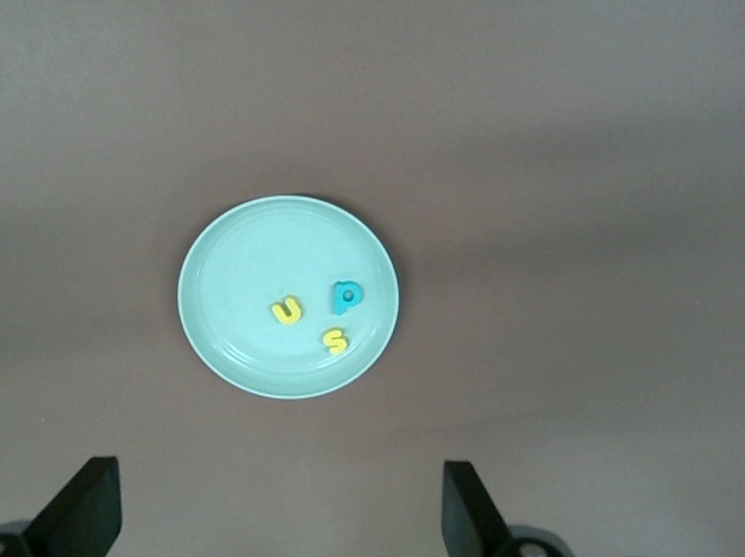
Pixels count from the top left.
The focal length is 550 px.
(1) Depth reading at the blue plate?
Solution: 509 millimeters
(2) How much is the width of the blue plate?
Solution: 196 millimeters
